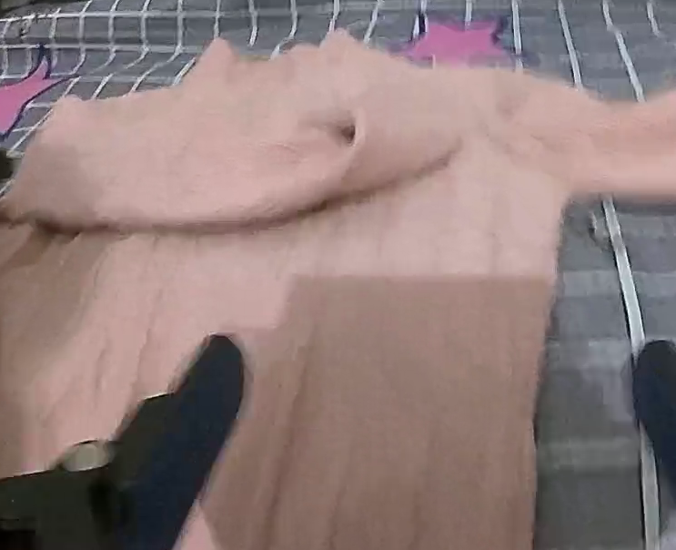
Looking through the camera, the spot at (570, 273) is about 22.0cm away.
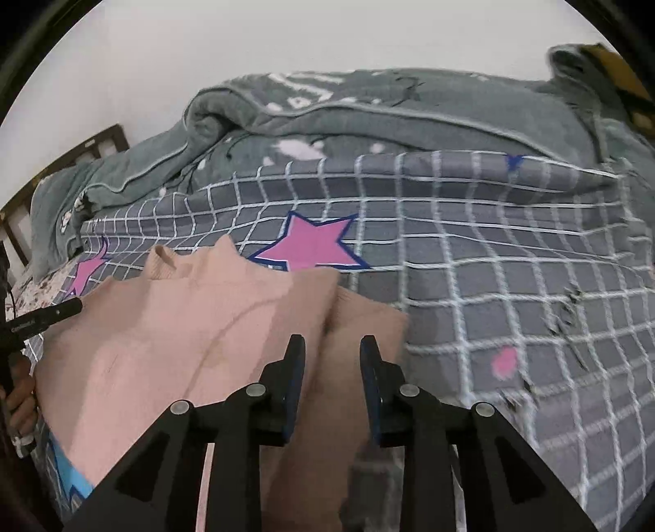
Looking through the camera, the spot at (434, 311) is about 17.2cm away.
